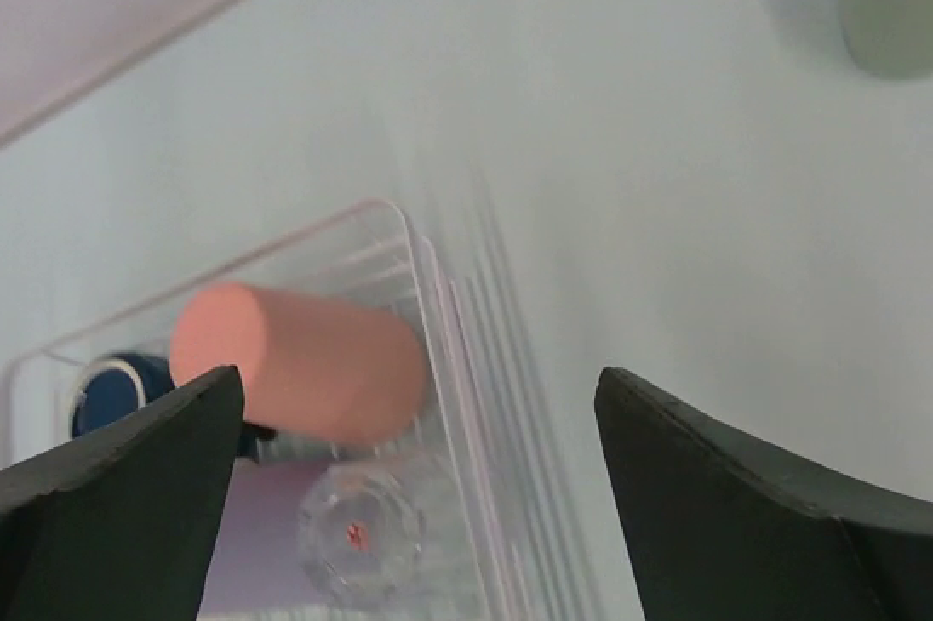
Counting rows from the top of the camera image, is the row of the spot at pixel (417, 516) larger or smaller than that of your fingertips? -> larger
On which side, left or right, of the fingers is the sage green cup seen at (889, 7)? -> right
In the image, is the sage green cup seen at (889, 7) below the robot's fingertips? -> no
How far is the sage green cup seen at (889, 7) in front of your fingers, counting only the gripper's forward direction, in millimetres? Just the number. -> 198
